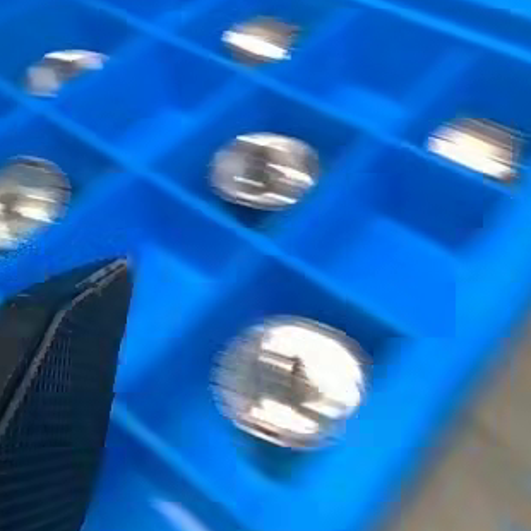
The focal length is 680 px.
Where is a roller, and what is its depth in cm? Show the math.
Location: (292, 379)
Opposite edges: (258, 439), (317, 323)
Size in pixels = √((317 − 258)² + (439 − 323)²) = 130 px
Actual size ≈ 3.9 cm
Depth = focal length × actual size ÷ size in pixels = 680 × 3.9 ÷ 130 = 20.4 cm
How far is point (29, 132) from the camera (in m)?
0.268
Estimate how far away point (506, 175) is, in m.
0.260
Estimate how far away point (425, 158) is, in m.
0.241
